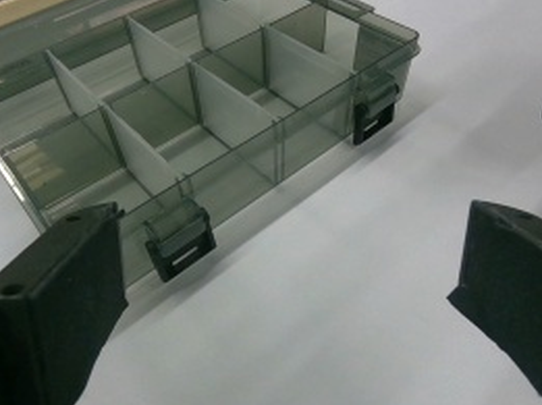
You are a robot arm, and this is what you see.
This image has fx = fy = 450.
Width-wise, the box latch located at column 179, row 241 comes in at 26 millimetres.
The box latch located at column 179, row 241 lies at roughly 174 millimetres from the camera.
